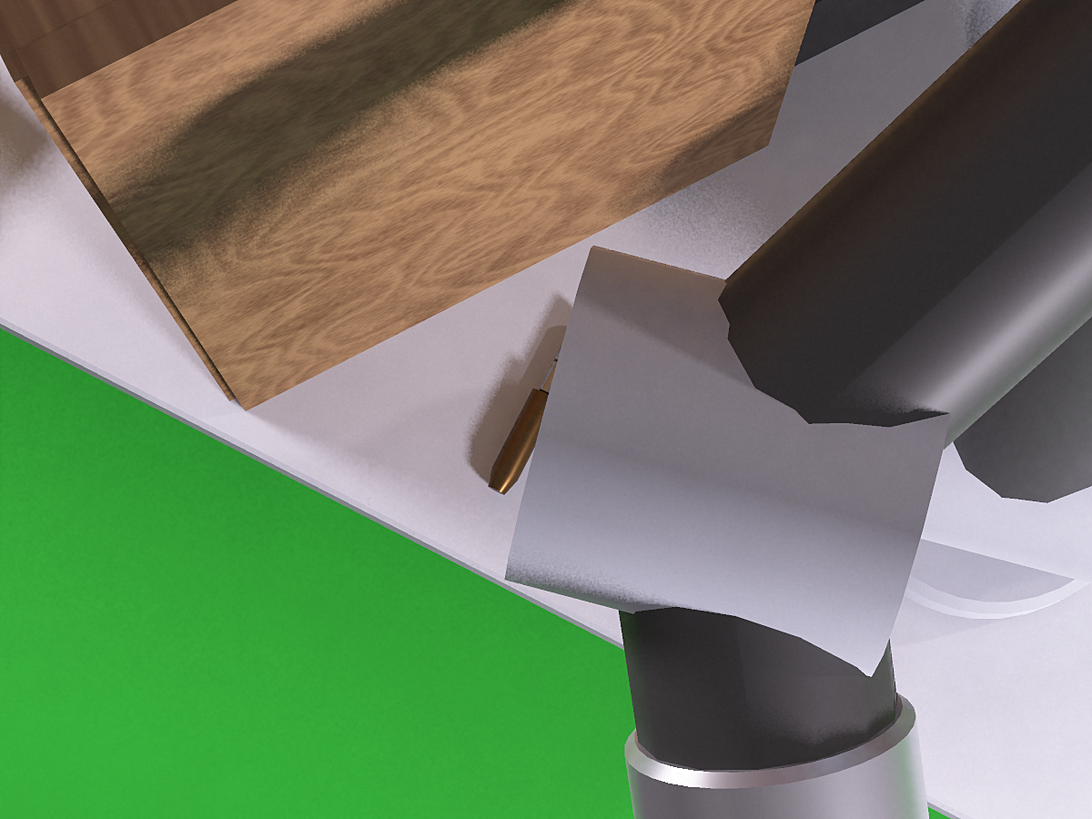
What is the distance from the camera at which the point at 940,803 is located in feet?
4.272

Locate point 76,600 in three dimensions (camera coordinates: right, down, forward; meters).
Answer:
(-0.255, 0.104, 1.943)

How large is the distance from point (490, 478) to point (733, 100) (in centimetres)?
18.7

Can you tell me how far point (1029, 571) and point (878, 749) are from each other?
1.323ft

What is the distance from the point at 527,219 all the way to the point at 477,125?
195 millimetres

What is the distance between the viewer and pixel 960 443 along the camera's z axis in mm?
1169

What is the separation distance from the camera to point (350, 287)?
46.49 inches

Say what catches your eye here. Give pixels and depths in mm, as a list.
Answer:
- plug (521,438): 1307 mm

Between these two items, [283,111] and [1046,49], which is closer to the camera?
[1046,49]

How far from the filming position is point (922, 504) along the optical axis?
0.848m

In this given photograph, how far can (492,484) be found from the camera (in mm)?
1307

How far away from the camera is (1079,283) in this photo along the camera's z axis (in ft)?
2.749

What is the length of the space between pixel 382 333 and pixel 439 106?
1.072ft

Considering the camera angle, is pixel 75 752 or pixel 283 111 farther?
pixel 75 752

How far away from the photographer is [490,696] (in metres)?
1.937

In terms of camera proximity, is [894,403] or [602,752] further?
[602,752]

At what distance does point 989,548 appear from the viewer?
120.3 centimetres

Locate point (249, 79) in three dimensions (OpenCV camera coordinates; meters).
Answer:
(-0.070, -0.078, 0.850)
